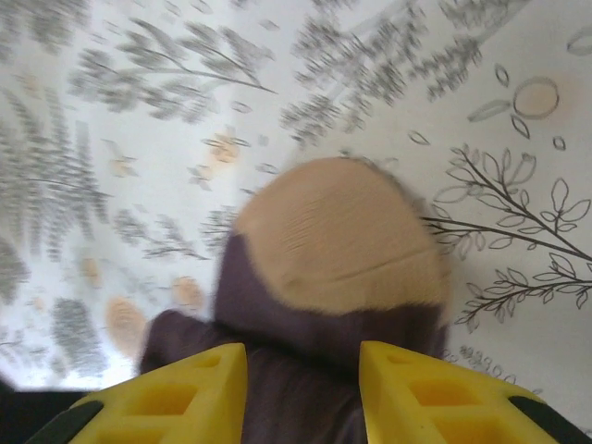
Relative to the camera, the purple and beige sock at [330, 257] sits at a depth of 4.4 in.
